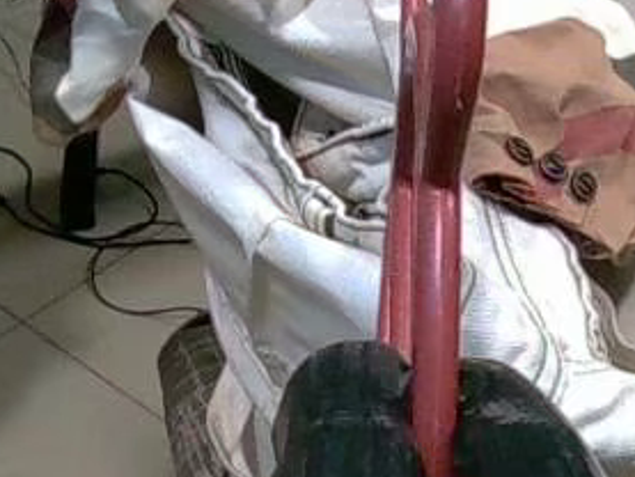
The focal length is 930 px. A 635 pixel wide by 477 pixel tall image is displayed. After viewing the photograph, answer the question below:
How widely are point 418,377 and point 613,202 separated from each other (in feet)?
0.871

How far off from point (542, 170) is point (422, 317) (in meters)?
0.245

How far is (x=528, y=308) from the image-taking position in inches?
10.01

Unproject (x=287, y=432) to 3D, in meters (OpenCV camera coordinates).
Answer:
(-0.003, 0.017, 0.082)

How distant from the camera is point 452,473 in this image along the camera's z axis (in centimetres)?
7.6

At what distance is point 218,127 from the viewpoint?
15.45 inches

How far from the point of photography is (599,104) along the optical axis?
0.327 meters

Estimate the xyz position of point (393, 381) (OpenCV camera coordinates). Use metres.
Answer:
(0.007, 0.013, 0.083)

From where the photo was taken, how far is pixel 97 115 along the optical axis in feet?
1.291

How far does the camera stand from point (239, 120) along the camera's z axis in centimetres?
38.9

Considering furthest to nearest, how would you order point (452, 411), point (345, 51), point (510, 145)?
point (345, 51) > point (510, 145) > point (452, 411)

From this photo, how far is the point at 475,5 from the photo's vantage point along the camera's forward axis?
0.079 metres

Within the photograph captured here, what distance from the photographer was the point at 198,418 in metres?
0.622

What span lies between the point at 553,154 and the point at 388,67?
0.328ft

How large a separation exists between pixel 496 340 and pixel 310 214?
114 millimetres

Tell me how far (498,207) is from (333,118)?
0.132m

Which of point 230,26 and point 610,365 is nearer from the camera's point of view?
point 610,365

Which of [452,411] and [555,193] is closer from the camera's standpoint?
[452,411]

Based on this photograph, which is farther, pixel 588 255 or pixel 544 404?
pixel 588 255

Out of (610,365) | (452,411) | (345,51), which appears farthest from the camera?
(345,51)

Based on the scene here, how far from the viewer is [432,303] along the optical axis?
7.8 centimetres

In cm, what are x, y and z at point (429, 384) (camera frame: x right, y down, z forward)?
(1.0, 1.3, 7.9)
